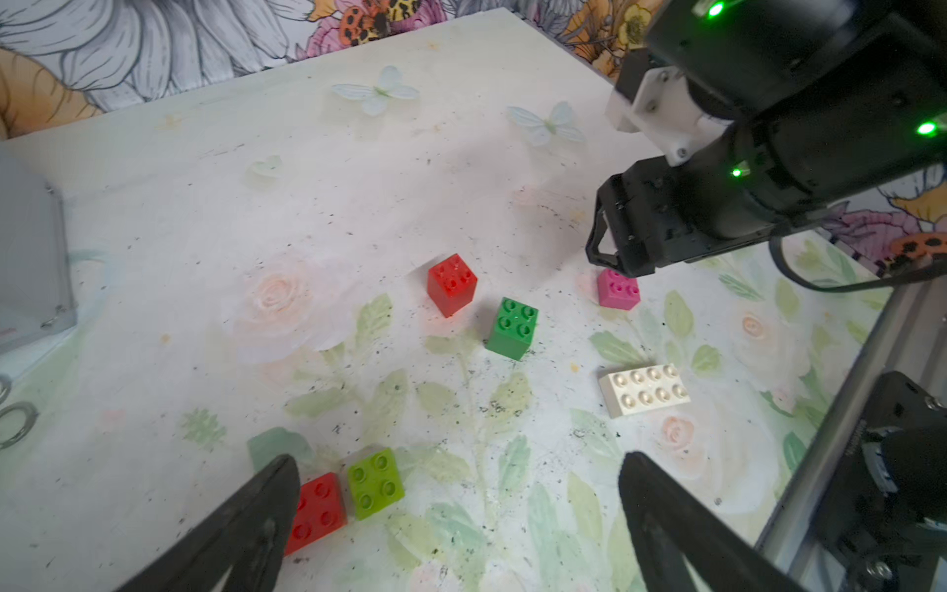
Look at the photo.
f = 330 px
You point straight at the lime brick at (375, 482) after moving 58 mm to the left and 119 mm down.
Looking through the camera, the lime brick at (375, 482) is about 219 mm away.
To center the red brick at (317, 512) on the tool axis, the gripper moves 92 mm to the left and 125 mm down.
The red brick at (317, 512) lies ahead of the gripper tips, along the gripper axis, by 64 mm.
